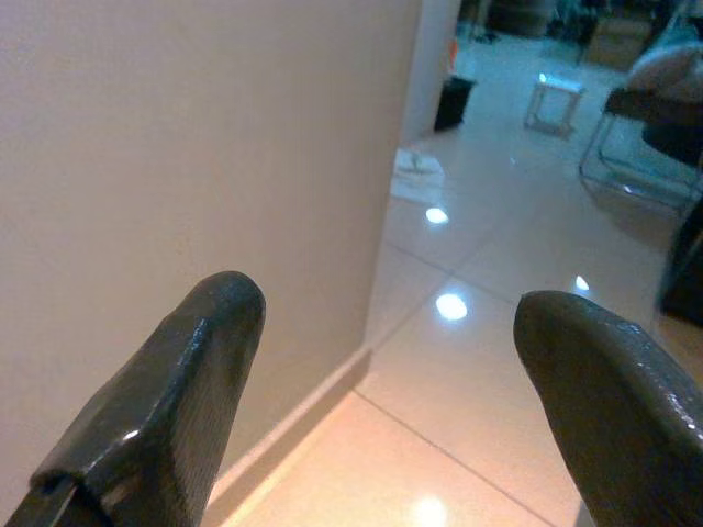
### What's nearer the camera in this picture, pixel (x=154, y=282) or pixel (x=285, y=239)?
pixel (x=154, y=282)

### Give me the depth of pixel (x=180, y=414). In inches, please.
about 2.4 inches

### how far pixel (x=80, y=224) from pixel (x=211, y=361)
In inches, please.
about 11.3 inches

### How far are pixel (x=352, y=85) and pixel (x=285, y=239) from each other, in inches?
about 7.4 inches

### does the camera sit more than 27 inches from pixel (x=352, y=85)
Yes or no?
no

